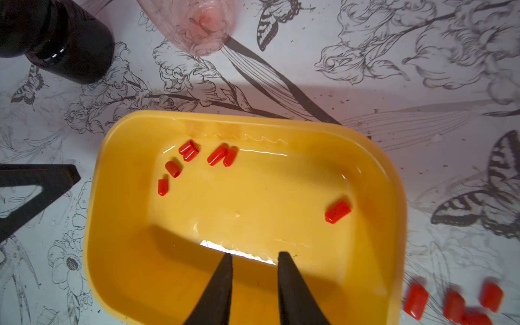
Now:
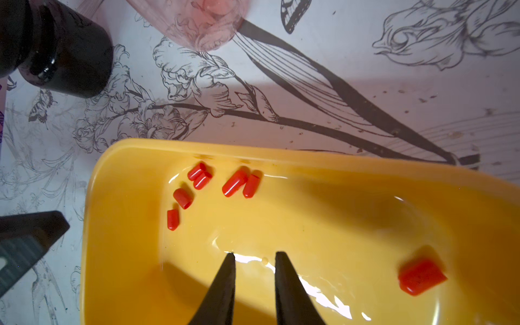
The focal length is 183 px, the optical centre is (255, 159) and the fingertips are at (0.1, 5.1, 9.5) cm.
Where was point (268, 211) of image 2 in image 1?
[242, 176]
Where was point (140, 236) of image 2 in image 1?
[134, 198]
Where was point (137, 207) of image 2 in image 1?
[134, 173]
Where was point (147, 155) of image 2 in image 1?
[152, 127]
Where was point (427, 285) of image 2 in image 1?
[340, 215]
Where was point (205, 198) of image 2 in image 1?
[191, 168]
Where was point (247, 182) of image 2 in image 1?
[227, 155]
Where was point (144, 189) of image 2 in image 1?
[142, 159]
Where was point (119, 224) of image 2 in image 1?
[120, 184]
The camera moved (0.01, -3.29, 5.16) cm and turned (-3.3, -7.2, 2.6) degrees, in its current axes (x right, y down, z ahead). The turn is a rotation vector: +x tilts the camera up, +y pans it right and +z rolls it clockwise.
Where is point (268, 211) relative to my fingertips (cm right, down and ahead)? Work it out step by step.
In image 1: (242, 176)
Lens distortion: small
Without the rotation = (242, 176) rotated by (3.3, 7.2, -2.6) degrees = (266, 165)
Parallax in y = 165 - 211 = -46 px
Pixels from centre = 165 - 159 = 6 px
Depth = (focal length * move down - pixels from centre * move ahead) / parallax = (183 * (-3.29) - 6 * 5.16) / (-46) = (-602.07 - 30.96) / (-46) = -633.03 / (-46) = 13.8 cm
Right of the camera: about 1.0 cm
Down from the camera: about 3.7 cm
Offset = (right, down, depth) - fingertips = (1.0, 3.7, 13.8) - (0.1, 5.1, 9.5) = (0.9, -1.4, 4.3) cm
Would closing now pinch that exact spot? no
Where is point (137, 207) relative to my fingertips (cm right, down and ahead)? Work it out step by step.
In image 1: (134, 173)
Lens distortion: small, but non-square pixels can throw off triangulation
Depth: about 16.4 cm
Right of the camera: about -10.6 cm
Down from the camera: about 4.0 cm
Offset = (right, down, depth) - fingertips = (-10.6, 4.0, 16.4) - (0.1, 5.1, 9.5) = (-10.7, -1.1, 6.9) cm
Would closing now pinch that exact spot? no
